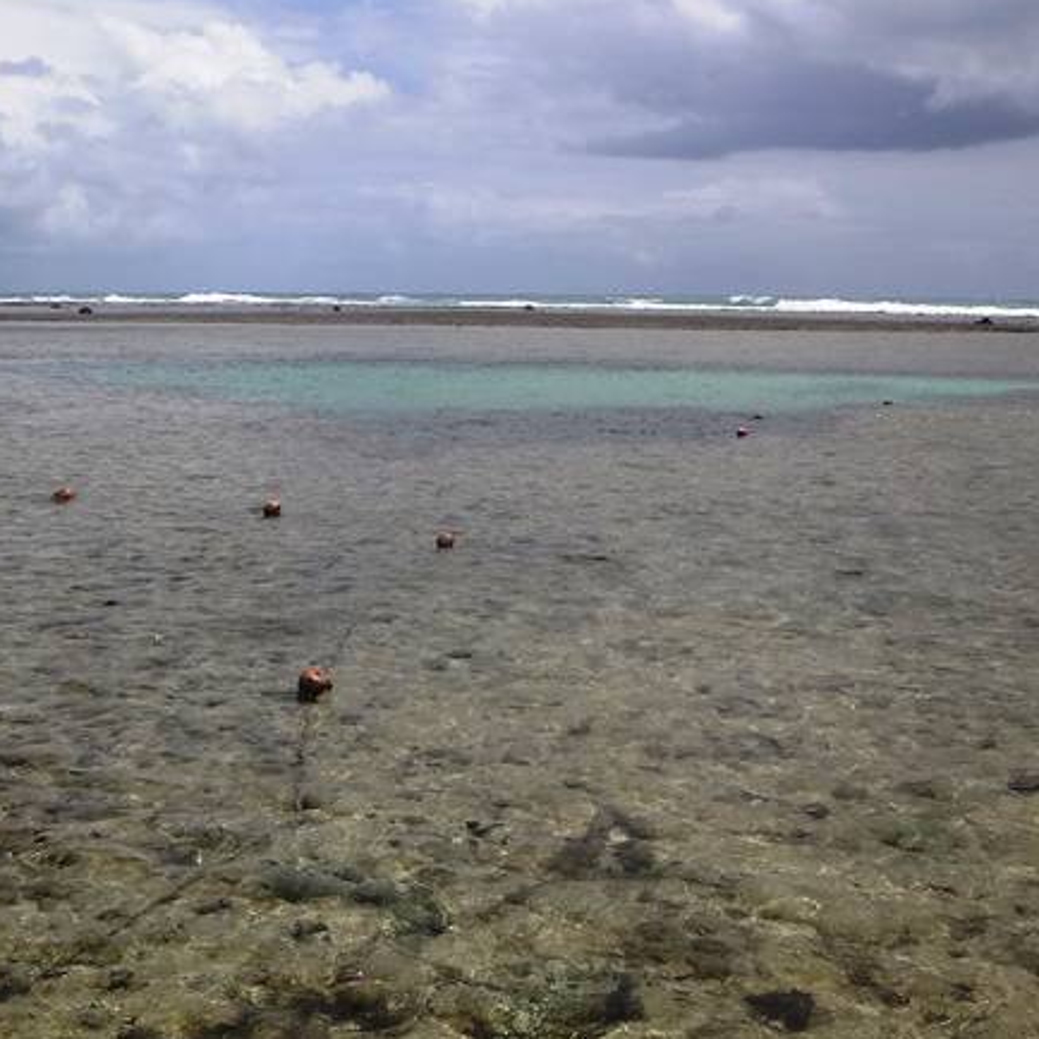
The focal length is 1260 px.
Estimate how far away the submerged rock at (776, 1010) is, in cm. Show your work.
Edge pixels: (745, 1004), (816, 1004)
Actual size ≈ 33.4 cm
Size in pixels = 816 − 745 = 71 px
Distance = focal length × actual size / size in pixels = 1260 × 33.4 / 71 = 592.7 cm
